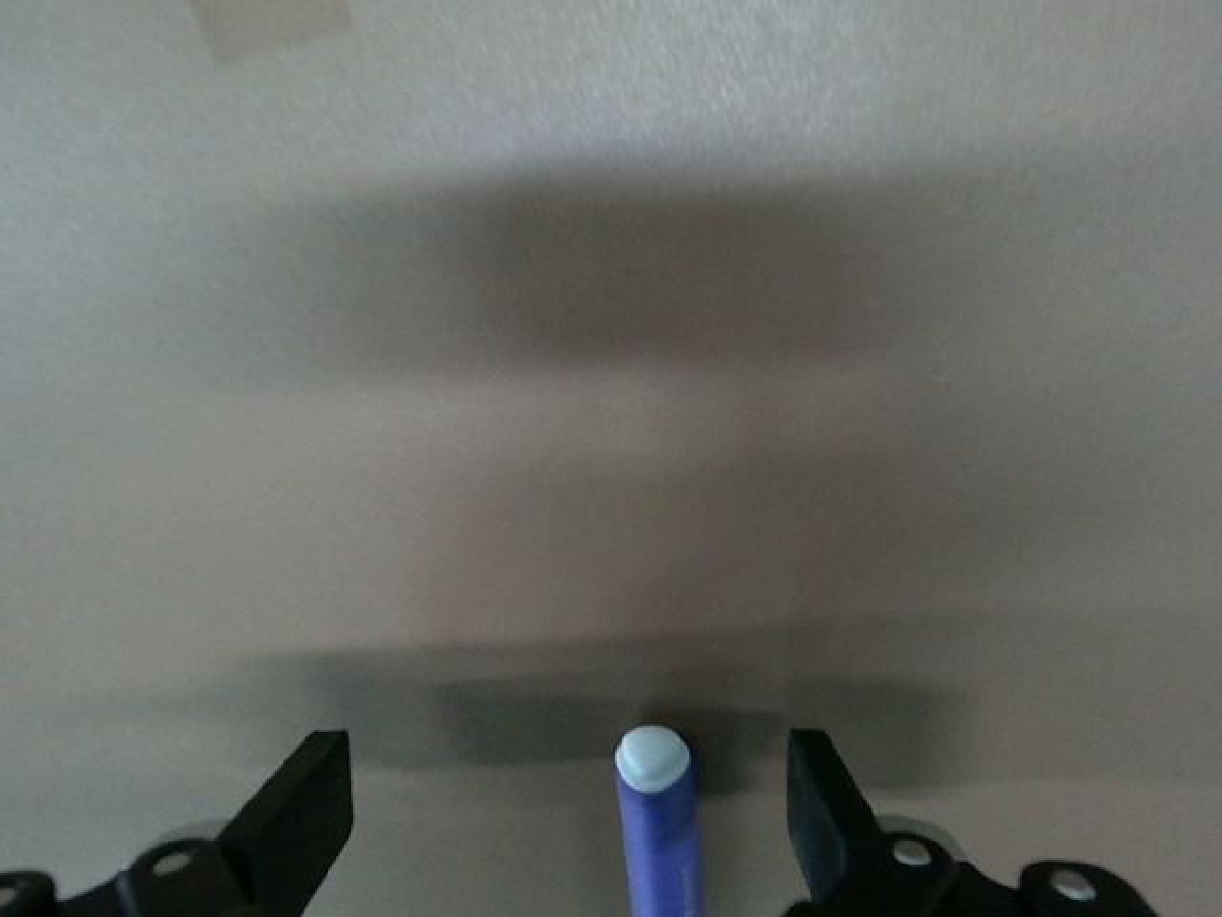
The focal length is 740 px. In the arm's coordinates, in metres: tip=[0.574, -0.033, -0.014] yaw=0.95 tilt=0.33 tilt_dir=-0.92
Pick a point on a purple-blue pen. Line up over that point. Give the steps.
Purple-blue pen: pixel (655, 784)
Where the gripper would land: (570, 746)
Offset right in the picture: about 0.019 m
Offset up in the picture: about 0.008 m (as if seen from straight overhead; perspective puts the point's pixel below the landing spot)
Picture right, in the arm's axes = (cos(yaw), sin(yaw)) = (cos(0.95), sin(0.95)) = (0.582, 0.813)
Picture up, in the arm's axes = (-sin(yaw), cos(yaw)) = (-0.813, 0.582)
Move = offset right * picture right + offset up * picture up = 0.019 * (0.582, 0.813) + 0.008 * (-0.813, 0.582) = (0.005, 0.020) m
Target = tip + move = (0.574, -0.033) + (0.005, 0.020) = (0.579, -0.013) m
Distance to move = sqrt(0.005^2 + 0.020^2) = 0.021 m
Lined up before moving (within 0.02 m)? 0.021 >= 0.02, so no
